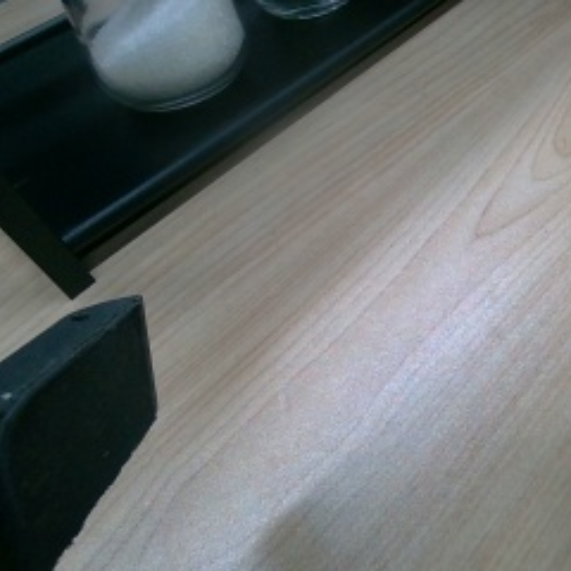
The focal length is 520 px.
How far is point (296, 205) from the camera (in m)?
0.181
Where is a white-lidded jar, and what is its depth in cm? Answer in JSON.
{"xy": [162, 44], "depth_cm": 19.5}
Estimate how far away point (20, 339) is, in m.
0.164
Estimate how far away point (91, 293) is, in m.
0.172
